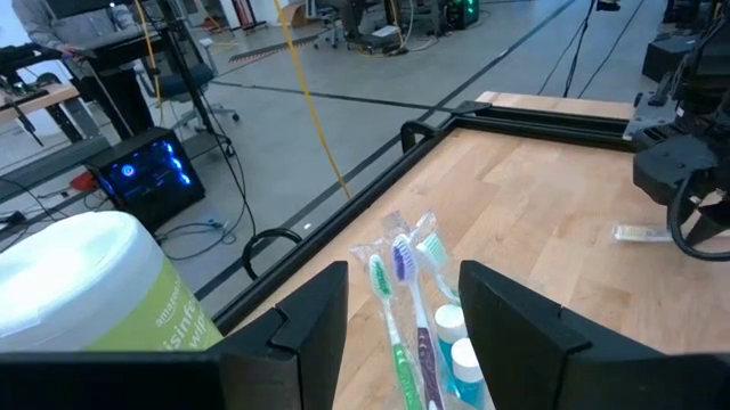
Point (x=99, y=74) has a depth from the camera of 2.23 meters.
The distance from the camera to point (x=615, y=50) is 3.19 meters.
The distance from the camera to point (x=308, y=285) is 0.09 meters.
